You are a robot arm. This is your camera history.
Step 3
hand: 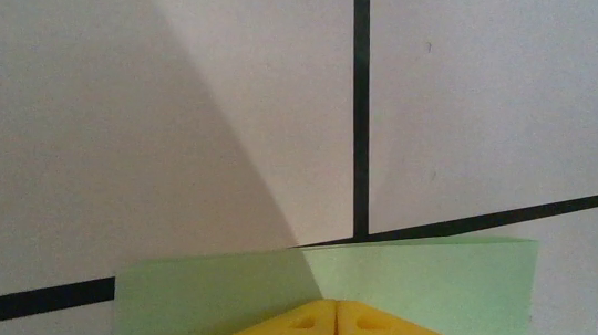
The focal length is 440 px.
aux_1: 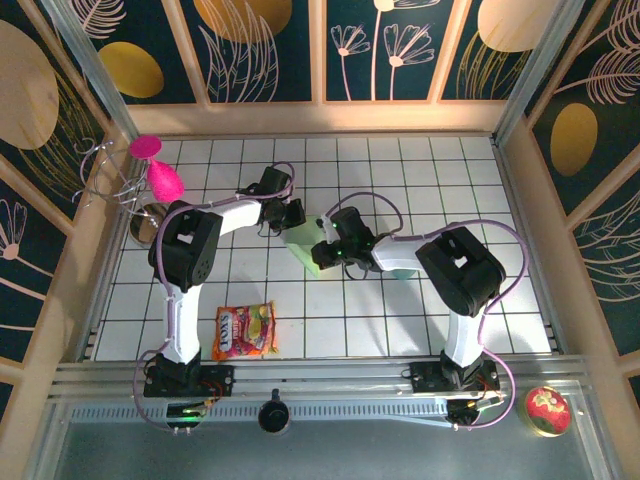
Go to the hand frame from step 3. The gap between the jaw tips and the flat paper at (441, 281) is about 31mm.
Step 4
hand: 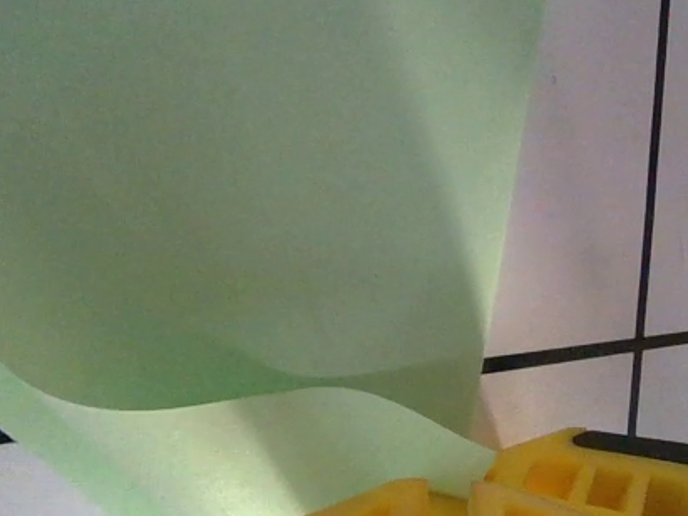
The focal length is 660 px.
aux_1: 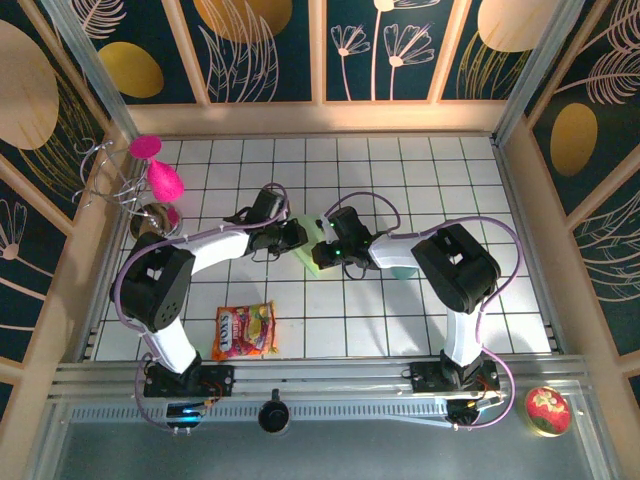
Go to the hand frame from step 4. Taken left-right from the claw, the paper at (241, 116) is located 36mm left.
